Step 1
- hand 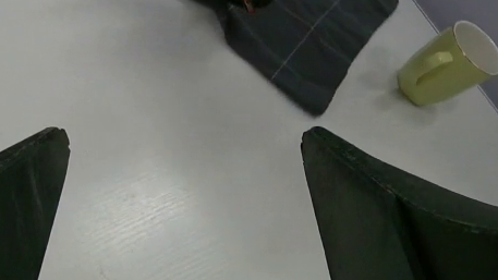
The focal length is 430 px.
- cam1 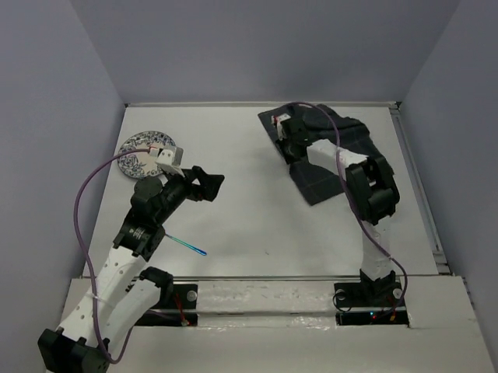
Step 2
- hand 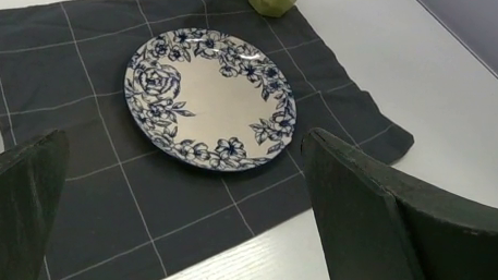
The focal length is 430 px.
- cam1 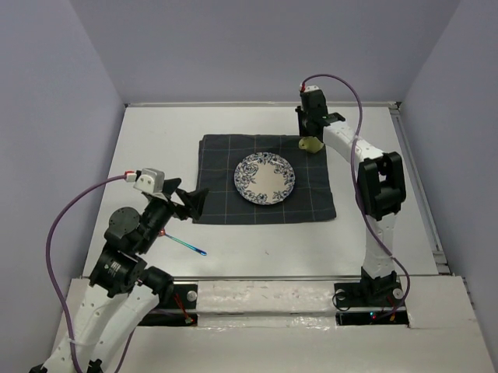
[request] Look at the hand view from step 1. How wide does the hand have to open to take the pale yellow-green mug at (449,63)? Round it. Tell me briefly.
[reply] Approximately 8 cm.
